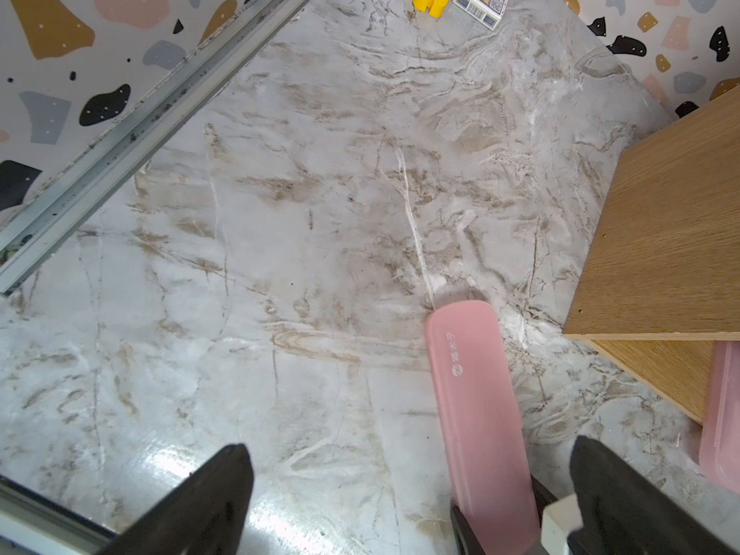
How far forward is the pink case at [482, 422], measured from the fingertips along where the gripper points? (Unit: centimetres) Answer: Roughly 14.7 centimetres.
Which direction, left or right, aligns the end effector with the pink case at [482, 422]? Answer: My answer: right.
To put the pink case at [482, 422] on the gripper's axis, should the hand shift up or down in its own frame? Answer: Move down.
